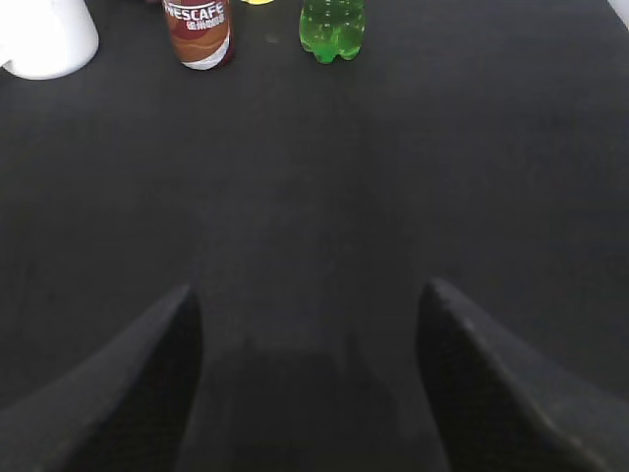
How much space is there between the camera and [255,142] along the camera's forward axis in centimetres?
35.5

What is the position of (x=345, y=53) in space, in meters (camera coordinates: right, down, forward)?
(0.024, -0.138, 0.406)

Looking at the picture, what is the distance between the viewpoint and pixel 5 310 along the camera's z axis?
0.28m

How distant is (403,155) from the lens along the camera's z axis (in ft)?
1.13

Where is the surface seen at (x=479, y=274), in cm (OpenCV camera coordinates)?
(9.7, 3.4, 28.9)

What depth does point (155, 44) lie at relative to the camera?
42.4cm

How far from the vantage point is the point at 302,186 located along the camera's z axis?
0.33 metres

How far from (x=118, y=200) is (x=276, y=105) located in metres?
0.14

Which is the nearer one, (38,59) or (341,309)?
(341,309)

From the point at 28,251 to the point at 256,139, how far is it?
0.543ft

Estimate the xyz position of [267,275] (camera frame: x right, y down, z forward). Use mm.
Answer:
(-30, 35, 291)

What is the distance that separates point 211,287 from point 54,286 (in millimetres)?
93

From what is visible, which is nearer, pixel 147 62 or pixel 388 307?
pixel 388 307

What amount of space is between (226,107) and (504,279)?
237 mm

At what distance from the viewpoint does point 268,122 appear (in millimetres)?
367

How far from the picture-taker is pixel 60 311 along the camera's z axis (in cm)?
28.0

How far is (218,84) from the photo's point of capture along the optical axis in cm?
39.3

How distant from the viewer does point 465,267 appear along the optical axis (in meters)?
0.29

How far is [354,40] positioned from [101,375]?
376 mm

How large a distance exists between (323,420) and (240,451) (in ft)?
0.14
